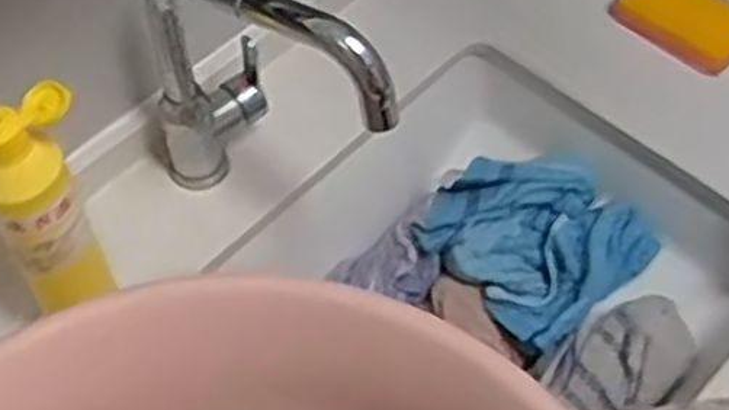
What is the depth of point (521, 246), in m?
0.821
